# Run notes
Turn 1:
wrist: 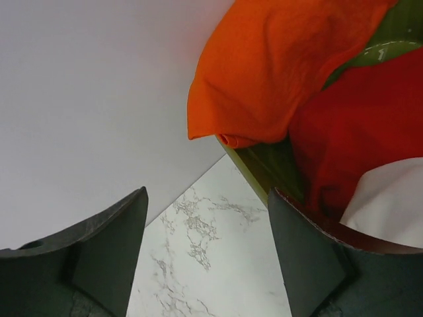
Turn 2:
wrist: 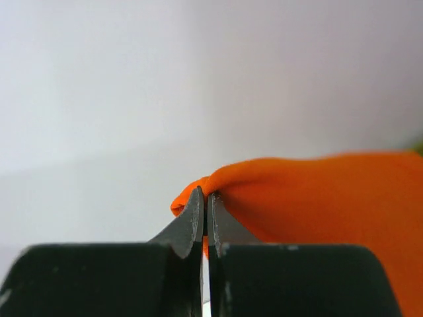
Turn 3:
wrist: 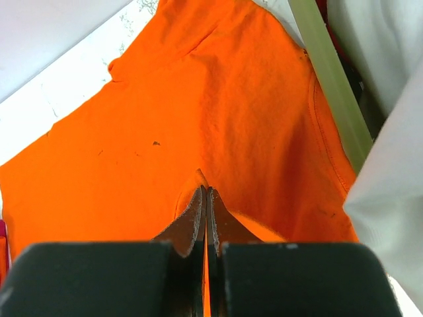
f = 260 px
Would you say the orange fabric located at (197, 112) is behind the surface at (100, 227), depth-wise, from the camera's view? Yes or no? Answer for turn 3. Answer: no
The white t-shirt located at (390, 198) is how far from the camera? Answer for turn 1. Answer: Estimated at 6.5 inches.
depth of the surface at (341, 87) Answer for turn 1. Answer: Maybe 11.9 inches.
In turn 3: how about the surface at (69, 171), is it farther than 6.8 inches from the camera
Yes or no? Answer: yes
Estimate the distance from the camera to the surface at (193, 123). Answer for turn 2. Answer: I'd estimate 14.1 inches.
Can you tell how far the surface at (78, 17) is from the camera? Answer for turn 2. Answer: The surface at (78, 17) sits about 10.7 inches away.
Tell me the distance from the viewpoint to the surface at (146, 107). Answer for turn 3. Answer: 13.8 inches, roughly.
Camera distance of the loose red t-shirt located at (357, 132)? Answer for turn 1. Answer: 9.6 inches, roughly.
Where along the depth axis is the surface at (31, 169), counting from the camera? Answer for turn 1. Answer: 11.2 inches, roughly.
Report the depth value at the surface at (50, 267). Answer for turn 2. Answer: Looks like 1.3 inches.
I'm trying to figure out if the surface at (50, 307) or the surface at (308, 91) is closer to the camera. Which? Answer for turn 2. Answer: Looks like the surface at (50, 307).
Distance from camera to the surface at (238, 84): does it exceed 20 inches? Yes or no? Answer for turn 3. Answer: no
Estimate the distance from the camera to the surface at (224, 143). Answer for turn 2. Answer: It's 14.9 inches away.
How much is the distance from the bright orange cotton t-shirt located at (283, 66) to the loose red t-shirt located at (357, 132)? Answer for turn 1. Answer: 3.8 inches
